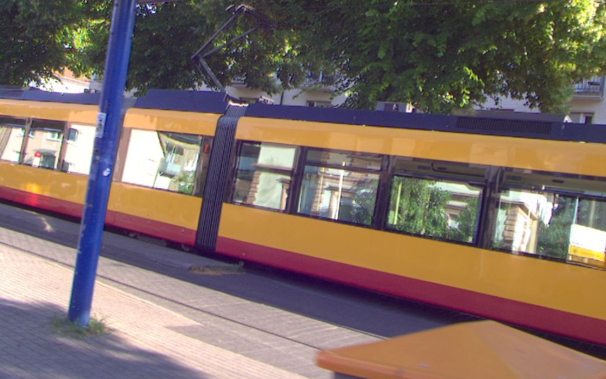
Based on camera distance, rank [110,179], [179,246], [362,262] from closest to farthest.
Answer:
[110,179] < [362,262] < [179,246]

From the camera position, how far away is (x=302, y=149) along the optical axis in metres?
11.6

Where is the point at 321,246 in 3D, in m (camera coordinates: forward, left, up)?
(11.24, -0.32, -0.98)

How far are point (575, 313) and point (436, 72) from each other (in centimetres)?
926

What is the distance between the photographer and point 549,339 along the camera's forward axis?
10501 mm

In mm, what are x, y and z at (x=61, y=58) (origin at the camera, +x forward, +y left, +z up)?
(26609, 10566, 5495)

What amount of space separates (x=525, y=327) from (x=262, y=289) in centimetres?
414

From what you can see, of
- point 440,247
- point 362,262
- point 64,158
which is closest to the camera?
point 440,247

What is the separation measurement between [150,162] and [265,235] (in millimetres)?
6763

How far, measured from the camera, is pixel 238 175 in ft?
40.9

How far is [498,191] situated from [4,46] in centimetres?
2418

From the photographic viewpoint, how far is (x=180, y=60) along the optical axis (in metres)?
21.0

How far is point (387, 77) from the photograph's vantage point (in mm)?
14926

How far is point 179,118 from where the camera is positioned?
44.2 feet

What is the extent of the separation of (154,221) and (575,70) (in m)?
10.6

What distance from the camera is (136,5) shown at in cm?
542

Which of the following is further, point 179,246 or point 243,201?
point 179,246

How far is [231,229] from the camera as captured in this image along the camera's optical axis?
12.3 metres

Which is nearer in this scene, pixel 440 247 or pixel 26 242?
pixel 440 247

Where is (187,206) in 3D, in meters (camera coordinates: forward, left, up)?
(12.95, 2.42, -0.34)

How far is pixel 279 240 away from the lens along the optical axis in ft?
38.3

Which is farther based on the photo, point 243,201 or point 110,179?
point 243,201

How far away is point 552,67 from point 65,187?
12468 millimetres
